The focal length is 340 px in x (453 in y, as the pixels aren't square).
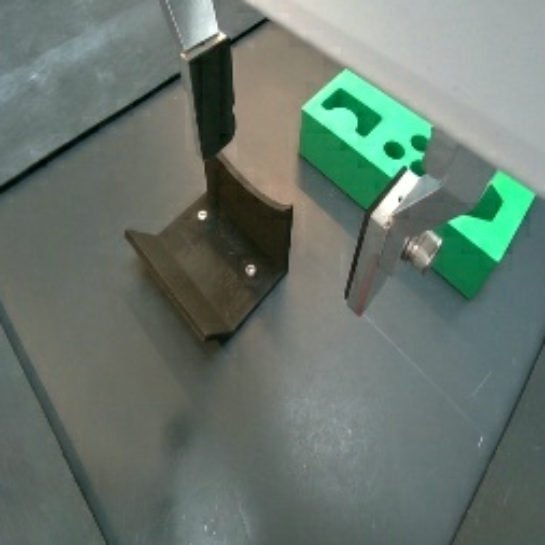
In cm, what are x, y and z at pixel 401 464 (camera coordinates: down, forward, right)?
(11.5, 26.9, 10.3)

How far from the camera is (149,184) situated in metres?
0.393

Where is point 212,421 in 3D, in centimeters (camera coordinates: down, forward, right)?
(9.3, 27.9, -5.0)

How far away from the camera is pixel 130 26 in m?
0.444

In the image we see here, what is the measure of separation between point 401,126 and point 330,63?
0.614ft

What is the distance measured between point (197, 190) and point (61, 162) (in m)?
0.176

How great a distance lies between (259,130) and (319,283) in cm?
18.8

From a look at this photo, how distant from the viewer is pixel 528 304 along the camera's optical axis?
0.334 metres

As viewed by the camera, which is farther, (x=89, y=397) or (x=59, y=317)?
(x=59, y=317)

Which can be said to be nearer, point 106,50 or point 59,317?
point 59,317

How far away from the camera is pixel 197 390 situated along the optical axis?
0.952 feet

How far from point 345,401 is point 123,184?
0.306m

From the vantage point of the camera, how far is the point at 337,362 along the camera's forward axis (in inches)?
11.99

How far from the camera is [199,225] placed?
0.359 m

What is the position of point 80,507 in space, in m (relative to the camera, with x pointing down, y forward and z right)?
(0.127, 0.237, -0.138)

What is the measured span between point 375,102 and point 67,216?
0.363 metres

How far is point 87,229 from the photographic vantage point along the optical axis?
1.189 ft

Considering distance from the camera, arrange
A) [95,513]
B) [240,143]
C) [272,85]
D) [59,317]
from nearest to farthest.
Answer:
[95,513], [59,317], [240,143], [272,85]

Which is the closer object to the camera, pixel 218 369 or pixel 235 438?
pixel 235 438

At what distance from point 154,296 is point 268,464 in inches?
6.37

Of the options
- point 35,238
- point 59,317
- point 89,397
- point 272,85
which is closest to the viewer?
point 89,397

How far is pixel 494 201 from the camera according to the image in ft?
1.103

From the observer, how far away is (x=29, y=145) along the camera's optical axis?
38.9 centimetres
